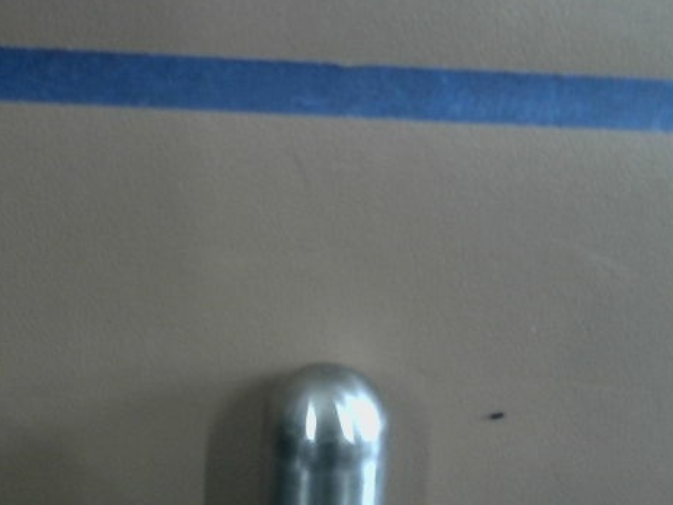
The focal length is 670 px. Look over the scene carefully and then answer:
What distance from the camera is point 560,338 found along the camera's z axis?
14.3cm

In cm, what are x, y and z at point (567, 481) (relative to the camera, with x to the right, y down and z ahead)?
(5.1, 5.0, 15.4)

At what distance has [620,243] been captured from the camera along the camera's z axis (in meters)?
0.138

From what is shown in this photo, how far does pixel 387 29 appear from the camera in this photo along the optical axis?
0.121m

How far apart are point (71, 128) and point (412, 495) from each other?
0.105 m

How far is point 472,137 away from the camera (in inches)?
5.07

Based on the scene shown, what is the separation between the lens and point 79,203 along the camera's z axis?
0.126 metres

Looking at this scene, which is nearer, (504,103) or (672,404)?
(504,103)

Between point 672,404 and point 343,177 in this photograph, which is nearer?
point 343,177

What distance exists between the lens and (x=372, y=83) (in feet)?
0.407

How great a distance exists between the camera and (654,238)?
0.454ft

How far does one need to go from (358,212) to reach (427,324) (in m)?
0.028

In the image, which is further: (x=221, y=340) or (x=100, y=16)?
(x=221, y=340)

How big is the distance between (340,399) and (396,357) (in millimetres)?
15

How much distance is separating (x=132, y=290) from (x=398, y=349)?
5.5 cm

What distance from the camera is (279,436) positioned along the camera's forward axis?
0.139 m

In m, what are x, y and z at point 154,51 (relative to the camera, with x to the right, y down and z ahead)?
(-0.033, -0.036, 0.119)

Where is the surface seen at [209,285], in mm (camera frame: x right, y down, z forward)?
(-25, 6, 133)

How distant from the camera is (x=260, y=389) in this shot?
0.141 metres

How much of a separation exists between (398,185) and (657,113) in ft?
0.167

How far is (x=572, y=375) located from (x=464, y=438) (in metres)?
0.026
